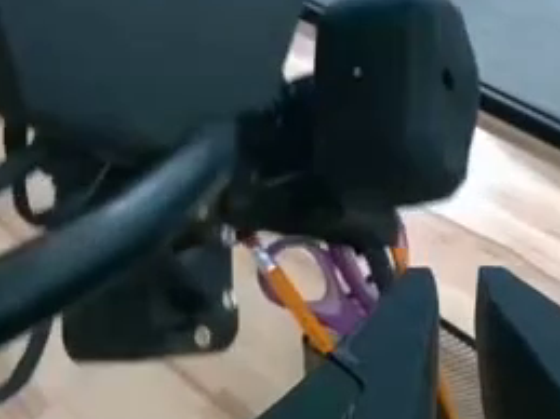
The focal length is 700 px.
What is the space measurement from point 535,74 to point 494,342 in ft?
7.31

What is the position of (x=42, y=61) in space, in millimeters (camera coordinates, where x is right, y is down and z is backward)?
(-38, -24, -122)

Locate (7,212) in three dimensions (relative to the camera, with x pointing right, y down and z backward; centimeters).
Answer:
(-19.0, 0.2, -54.1)

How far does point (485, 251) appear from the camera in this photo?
0.50m

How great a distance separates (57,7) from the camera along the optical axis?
0.12m

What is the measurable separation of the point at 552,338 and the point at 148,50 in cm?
8.9

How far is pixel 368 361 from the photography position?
0.240 feet

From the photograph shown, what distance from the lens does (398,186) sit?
0.19 metres

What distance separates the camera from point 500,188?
0.54m

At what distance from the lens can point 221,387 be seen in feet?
1.42

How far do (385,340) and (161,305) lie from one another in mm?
130

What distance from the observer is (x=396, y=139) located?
181 mm

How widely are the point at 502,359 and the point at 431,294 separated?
0.01 m

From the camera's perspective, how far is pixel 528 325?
0.08 meters

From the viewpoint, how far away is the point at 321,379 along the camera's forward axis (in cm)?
7.0

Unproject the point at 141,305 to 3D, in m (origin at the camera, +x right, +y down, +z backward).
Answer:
(-0.036, 0.026, -0.201)
